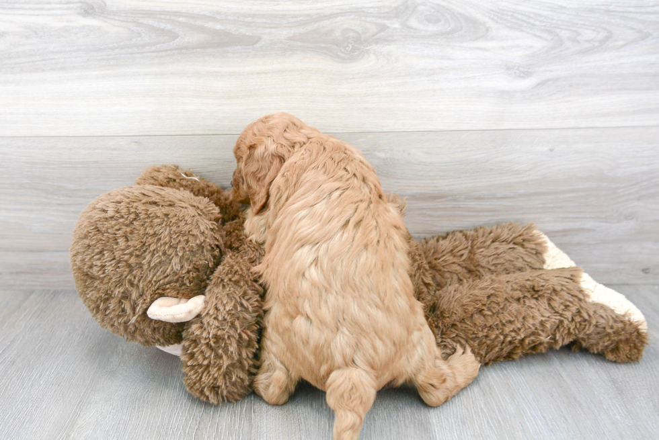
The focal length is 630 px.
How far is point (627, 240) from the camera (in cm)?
82.6
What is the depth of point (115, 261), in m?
0.621
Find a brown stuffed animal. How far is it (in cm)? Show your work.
Location: (216, 295)
Endpoints: (74, 262), (643, 319)
Size in pixels = sqrt((643 - 74)^2 + (319 - 262)^2) = 572 px
True size: about 60.0 cm
Depth = focal length * true size / size in pixels = 630 * 60.0 / 572 = 66.1 cm
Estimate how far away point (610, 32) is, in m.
0.723
